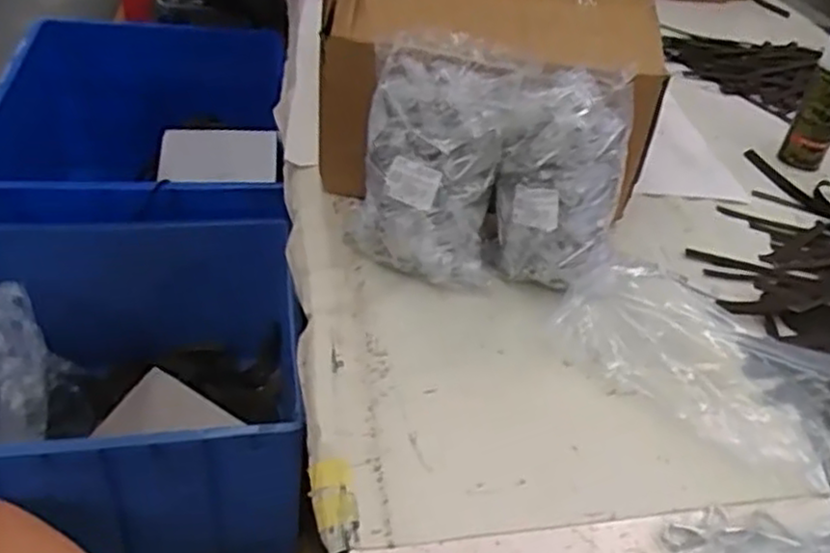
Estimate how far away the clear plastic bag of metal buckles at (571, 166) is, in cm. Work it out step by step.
Edges: (583, 69), (538, 284)
Physical span ≈ 23.1 cm
Span in pixels = √((583 - 538)² + (284 - 69)²) = 220 px
Focal length ≈ 730 px
Distance from the camera = focal length × physical span / span in pixels = 730 × 23.1 / 220 = 76.7 cm
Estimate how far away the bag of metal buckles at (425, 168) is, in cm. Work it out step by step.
Edges: (452, 57), (414, 276)
Physical span ≈ 22.7 cm
Span in pixels = √((452 - 414)² + (276 - 57)²) = 222 px
Distance from the camera = focal length × physical span / span in pixels = 730 × 22.7 / 222 = 74.6 cm
